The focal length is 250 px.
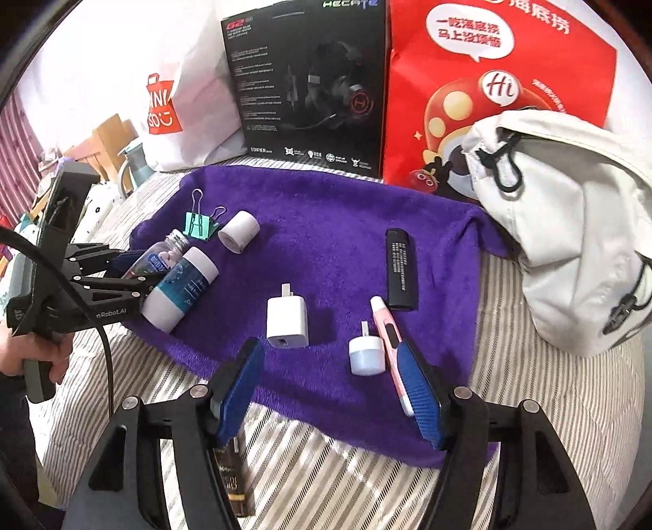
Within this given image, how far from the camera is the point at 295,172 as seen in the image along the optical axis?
0.247m

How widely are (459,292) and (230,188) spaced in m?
0.270

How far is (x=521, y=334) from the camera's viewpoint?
16.9 cm

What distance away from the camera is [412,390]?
0.299ft

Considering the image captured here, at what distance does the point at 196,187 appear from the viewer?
0.890 ft

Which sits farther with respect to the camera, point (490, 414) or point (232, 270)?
point (232, 270)

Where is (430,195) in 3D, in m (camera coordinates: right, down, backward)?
(0.093, -0.077, -0.214)

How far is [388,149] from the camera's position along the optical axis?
24.8cm

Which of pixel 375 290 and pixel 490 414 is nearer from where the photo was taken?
pixel 490 414

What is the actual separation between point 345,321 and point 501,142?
178 mm

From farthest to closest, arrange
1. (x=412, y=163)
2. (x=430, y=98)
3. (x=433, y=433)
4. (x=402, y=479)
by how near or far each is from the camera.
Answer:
(x=412, y=163), (x=430, y=98), (x=402, y=479), (x=433, y=433)

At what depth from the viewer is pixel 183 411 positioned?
0.198ft

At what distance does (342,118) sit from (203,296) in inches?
9.40

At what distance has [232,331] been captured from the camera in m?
0.185

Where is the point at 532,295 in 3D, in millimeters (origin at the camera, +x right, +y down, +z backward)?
(173, 15, -164)

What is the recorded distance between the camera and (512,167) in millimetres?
125

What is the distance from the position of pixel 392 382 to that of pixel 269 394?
0.081 metres

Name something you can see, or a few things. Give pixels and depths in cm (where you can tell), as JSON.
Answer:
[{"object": "red paper bag", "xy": [497, 82]}, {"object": "pale grey drawstring backpack", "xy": [578, 245]}, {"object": "purple towel", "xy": [326, 228], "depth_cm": 24.1}]
